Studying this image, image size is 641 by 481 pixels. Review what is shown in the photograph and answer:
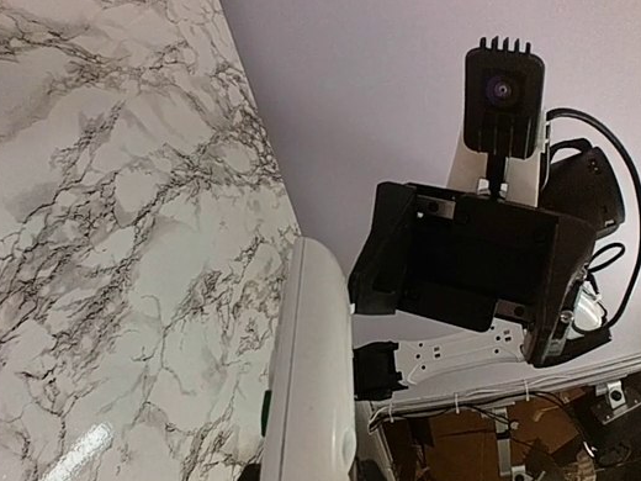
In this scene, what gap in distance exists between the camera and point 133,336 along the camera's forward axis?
333mm

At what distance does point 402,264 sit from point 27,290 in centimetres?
25.2

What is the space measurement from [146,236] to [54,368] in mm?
165

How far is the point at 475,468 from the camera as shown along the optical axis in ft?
7.415

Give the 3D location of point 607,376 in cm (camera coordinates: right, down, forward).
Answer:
(63.3, 28.8, 73.2)

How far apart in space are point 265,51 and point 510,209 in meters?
0.668

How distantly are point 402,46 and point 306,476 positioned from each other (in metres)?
0.730

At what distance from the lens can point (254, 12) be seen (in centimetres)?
70.9

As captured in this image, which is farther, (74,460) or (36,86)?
(36,86)

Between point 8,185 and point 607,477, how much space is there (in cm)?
395.5

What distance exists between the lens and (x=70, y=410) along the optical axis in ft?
0.816

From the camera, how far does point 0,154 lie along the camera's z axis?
241mm

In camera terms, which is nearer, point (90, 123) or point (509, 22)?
point (90, 123)

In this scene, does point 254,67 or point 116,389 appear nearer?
point 116,389

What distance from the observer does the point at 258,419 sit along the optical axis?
1.567 feet

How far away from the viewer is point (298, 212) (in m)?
0.795

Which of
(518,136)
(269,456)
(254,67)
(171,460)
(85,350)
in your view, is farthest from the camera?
(254,67)

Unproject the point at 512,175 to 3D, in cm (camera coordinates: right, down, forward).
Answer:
(10.0, -3.4, 20.0)

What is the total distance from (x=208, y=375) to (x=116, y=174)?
0.746 feet

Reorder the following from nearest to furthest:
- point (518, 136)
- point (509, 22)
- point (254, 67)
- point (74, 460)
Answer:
point (518, 136) → point (74, 460) → point (509, 22) → point (254, 67)

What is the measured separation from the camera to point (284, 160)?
0.775 meters

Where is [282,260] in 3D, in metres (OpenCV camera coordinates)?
(-0.060, 0.033, 0.665)

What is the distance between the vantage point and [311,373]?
9.3 centimetres
